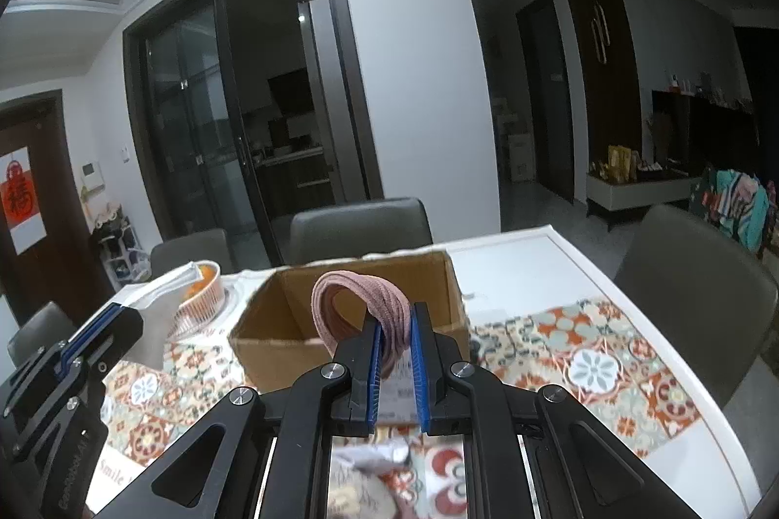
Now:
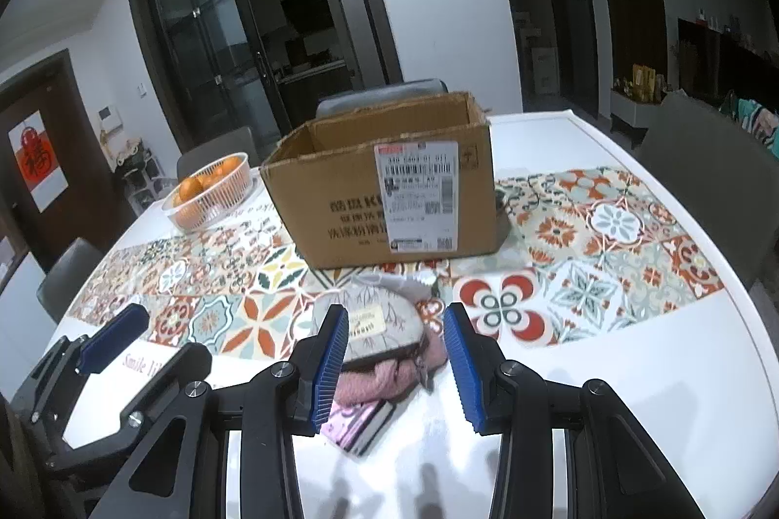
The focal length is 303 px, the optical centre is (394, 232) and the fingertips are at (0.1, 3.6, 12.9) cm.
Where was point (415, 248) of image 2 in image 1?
[388, 419]
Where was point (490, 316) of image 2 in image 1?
[461, 486]
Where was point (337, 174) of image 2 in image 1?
[307, 359]
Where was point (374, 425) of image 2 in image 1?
out of view
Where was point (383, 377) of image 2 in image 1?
out of view
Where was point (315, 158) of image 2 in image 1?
[284, 346]
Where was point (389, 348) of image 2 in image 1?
out of view
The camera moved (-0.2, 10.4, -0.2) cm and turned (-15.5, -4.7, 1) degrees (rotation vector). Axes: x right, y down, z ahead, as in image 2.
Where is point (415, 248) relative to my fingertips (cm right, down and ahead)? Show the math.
In image 1: (388, 419)
Lens distortion: too large to triangulate
Depth by eye ≈ 33.4 cm
Right of the camera = (x - centre x) * depth / focal length = (415 - 394) * 33.4 / 303 = 2.3 cm
Down from the camera = (y - centre y) * depth / focal length = (248 - 232) * 33.4 / 303 = 1.8 cm
From the fingertips = (right, down, depth) - fingertips = (2.3, 1.8, 33.4) - (0.1, 3.6, 12.9) = (2.2, -1.8, 20.5) cm
Between the fingers? no
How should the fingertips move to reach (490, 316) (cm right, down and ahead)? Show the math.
In image 1: (461, 486)
Lens distortion: too large to triangulate
Depth by eye ≈ 27.1 cm
Right of the camera ≈ 9.1 cm
Down from the camera ≈ 8.0 cm
From the fingertips = (right, down, depth) - fingertips = (9.1, 8.0, 27.1) - (0.1, 3.6, 12.9) = (9.0, 4.4, 14.2) cm
Between the fingers? no
